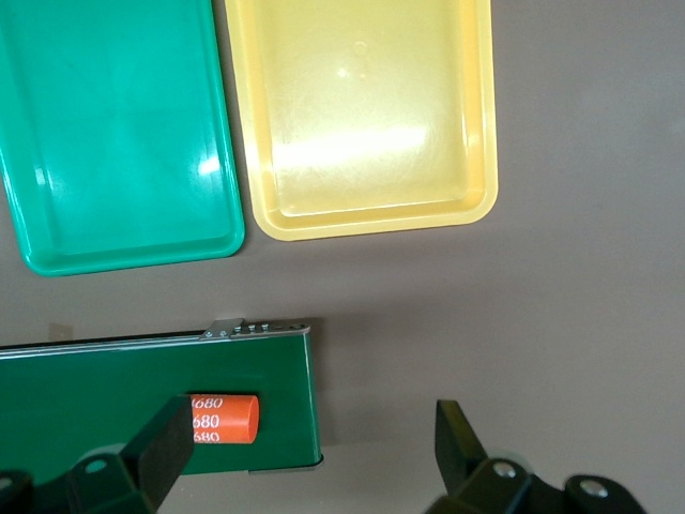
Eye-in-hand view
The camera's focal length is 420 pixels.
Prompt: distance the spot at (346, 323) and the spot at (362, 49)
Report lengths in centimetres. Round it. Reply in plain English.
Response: approx 31 cm

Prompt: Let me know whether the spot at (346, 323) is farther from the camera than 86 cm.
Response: No.

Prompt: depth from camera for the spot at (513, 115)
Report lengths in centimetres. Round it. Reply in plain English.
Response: 45 cm from the camera.

